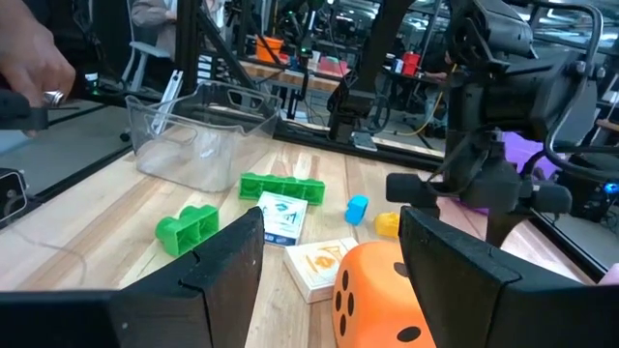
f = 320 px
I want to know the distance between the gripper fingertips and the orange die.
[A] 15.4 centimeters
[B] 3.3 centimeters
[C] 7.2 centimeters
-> A
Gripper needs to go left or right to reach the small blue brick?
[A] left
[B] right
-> B
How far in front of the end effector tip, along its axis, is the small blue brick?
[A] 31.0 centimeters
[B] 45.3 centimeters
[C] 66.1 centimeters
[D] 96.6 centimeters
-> A
